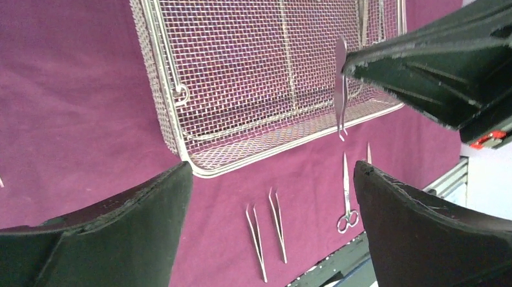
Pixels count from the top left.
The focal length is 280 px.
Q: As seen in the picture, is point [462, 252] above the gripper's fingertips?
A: no
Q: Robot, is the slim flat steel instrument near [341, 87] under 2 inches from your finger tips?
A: no
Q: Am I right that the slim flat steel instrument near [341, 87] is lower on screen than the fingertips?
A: no
